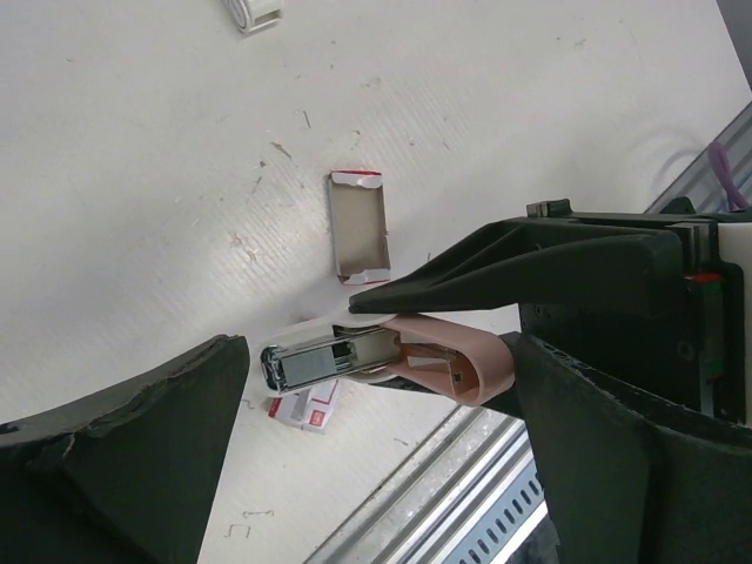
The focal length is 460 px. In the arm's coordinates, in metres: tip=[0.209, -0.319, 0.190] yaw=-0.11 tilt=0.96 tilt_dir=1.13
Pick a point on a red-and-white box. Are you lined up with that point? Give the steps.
Red-and-white box: pixel (309, 408)
Going straight down, the gripper lands at: (326, 329)
Offset right in the image ≈ 0.022 m, after correcting for the viewing angle (in raw pixels, the point is left of the landing spot)
Offset up in the image ≈ -0.060 m
Image right, in the arm's axes = (cos(yaw), sin(yaw)) = (cos(-0.11), sin(-0.11)) = (0.994, -0.110)
Image up, in the arm's axes = (-sin(yaw), cos(yaw)) = (0.110, 0.994)
Move = offset right · image right + offset up · image up = 0.022 · (0.994, -0.110) + (-0.060) · (0.110, 0.994) = (0.015, -0.062) m
Target = tip + move = (0.209, -0.319) + (0.015, -0.062) = (0.224, -0.381) m
Length of the move = √(0.015² + (-0.062)²) = 0.064 m
Lined up (within 0.02 m)? 0.064 ≥ 0.02, so no
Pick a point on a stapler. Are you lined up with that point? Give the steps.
Stapler: pixel (451, 367)
Going straight down, the gripper lands at: (326, 329)
Offset right in the image ≈ 0.035 m
Offset up in the image ≈ -0.012 m
Image right, in the arm's axes = (cos(yaw), sin(yaw)) = (cos(-0.11), sin(-0.11)) = (0.994, -0.110)
Image up, in the arm's axes = (-sin(yaw), cos(yaw)) = (0.110, 0.994)
Move = offset right · image right + offset up · image up = 0.035 · (0.994, -0.110) + (-0.012) · (0.110, 0.994) = (0.033, -0.016) m
Target = tip + move = (0.209, -0.319) + (0.033, -0.016) = (0.242, -0.335) m
Length of the move = √(0.033² + (-0.016)²) = 0.037 m
Lined up (within 0.02 m)? 0.037 ≥ 0.02, so no
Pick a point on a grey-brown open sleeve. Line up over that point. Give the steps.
Grey-brown open sleeve: pixel (360, 226)
Going straight down, the gripper lands at: (326, 329)
Offset right in the image ≈ 0.061 m
Offset up in the image ≈ 0.062 m
Image right, in the arm's axes = (cos(yaw), sin(yaw)) = (cos(-0.11), sin(-0.11)) = (0.994, -0.110)
Image up, in the arm's axes = (-sin(yaw), cos(yaw)) = (0.110, 0.994)
Move = offset right · image right + offset up · image up = 0.061 · (0.994, -0.110) + 0.062 · (0.110, 0.994) = (0.067, 0.055) m
Target = tip + move = (0.209, -0.319) + (0.067, 0.055) = (0.276, -0.264) m
Length of the move = √(0.067² + 0.055²) = 0.087 m
Already lined up (within 0.02 m)? 0.087 ≥ 0.02, so no
